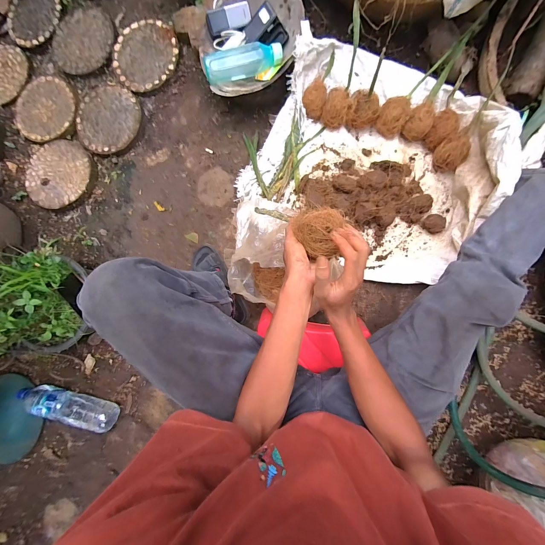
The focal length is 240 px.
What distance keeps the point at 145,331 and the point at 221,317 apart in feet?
0.376

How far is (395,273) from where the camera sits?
710 mm

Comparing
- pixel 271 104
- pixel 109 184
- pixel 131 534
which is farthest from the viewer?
pixel 109 184

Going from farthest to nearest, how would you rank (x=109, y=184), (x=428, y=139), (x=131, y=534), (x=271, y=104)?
(x=109, y=184)
(x=271, y=104)
(x=428, y=139)
(x=131, y=534)

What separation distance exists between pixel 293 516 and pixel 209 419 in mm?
166

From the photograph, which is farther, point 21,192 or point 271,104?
point 21,192

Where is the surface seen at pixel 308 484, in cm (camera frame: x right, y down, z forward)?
(3.9, 22.7, 26.1)

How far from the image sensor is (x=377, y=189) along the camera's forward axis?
2.283ft

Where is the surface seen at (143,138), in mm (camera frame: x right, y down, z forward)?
(-450, -468, 852)

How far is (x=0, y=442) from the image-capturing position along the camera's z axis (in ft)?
2.501

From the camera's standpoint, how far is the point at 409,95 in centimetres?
69.6

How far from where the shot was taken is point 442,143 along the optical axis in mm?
679

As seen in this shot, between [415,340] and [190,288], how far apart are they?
0.445 metres

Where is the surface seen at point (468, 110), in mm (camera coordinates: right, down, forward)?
(542, -448, 673)

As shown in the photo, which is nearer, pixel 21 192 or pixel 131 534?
pixel 131 534

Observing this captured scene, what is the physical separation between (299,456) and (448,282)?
1.489 ft

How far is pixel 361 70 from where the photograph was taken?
0.712m

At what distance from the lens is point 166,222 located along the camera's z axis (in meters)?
0.837

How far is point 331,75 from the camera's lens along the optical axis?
74.1 centimetres

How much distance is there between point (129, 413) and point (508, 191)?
1217mm

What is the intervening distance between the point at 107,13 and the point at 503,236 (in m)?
1.404

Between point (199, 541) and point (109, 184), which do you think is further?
point (109, 184)

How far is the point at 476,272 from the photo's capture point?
1.625 ft
